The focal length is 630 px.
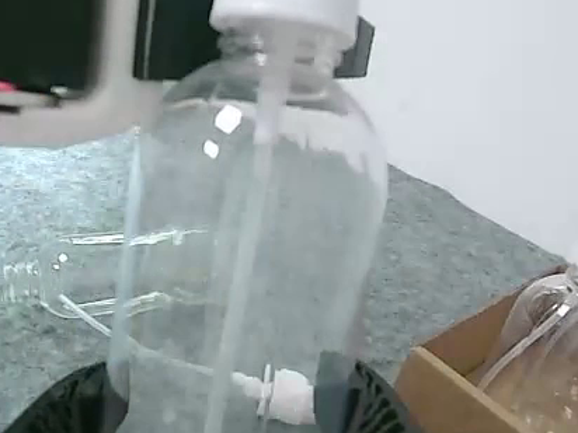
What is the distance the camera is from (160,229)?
10.3 cm

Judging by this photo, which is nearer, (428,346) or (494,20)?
(428,346)

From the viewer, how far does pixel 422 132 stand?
1.899 feet

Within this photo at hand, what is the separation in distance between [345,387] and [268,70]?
0.057m

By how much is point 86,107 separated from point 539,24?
463mm

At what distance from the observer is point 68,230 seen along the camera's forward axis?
15.42 inches

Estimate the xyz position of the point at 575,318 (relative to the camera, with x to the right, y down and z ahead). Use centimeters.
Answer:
(10.8, 3.9, 24.8)

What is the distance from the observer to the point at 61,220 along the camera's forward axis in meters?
0.400

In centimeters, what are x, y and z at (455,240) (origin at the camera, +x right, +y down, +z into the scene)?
(12.7, 1.9, 49.6)

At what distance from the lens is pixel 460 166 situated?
558 mm

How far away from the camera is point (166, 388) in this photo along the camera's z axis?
0.106 metres

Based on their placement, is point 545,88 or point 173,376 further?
point 545,88

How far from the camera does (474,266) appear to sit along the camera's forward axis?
1.530ft

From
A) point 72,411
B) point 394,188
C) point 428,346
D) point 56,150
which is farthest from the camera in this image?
point 394,188

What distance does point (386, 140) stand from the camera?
0.608 m

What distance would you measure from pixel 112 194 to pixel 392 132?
27.9cm

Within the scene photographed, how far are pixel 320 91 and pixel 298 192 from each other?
0.057 feet

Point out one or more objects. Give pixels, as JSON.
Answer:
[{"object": "clear spray bottle", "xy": [246, 259]}]
